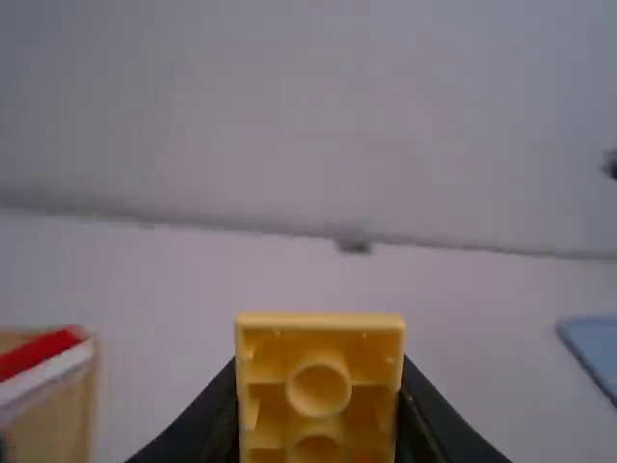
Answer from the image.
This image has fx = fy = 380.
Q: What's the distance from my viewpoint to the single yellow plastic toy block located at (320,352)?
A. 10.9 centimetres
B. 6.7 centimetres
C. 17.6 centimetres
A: B
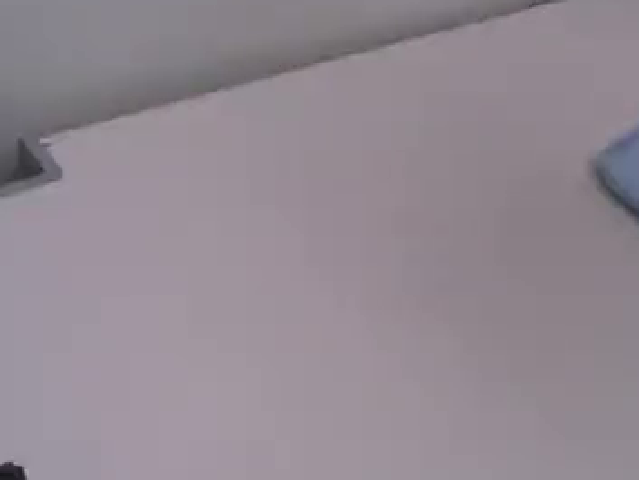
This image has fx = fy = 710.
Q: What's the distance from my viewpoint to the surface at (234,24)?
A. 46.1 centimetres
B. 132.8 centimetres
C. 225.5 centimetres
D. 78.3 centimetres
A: A
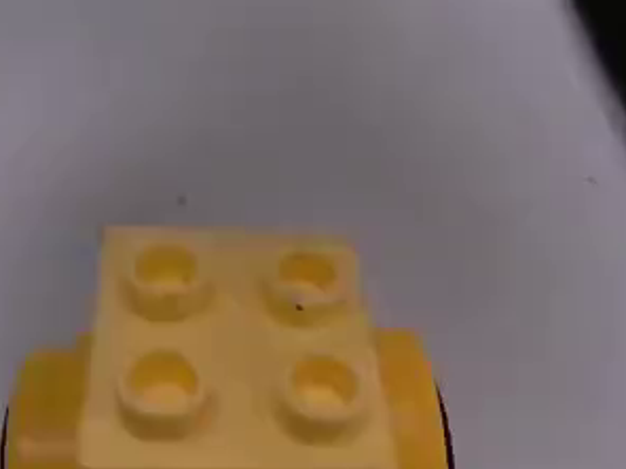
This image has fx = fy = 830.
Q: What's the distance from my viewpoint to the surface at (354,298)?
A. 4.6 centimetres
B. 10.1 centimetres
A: B
